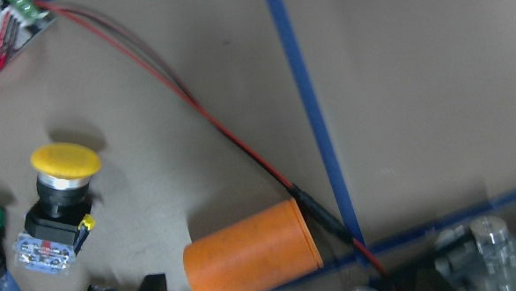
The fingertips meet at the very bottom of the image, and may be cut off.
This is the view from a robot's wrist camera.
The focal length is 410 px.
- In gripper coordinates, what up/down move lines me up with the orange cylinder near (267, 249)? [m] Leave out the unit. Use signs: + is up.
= -0.024
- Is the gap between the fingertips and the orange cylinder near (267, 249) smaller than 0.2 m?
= yes
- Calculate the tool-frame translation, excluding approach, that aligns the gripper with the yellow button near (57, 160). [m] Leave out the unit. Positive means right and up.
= -0.129, 0.034
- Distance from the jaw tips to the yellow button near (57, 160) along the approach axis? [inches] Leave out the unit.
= 3.2
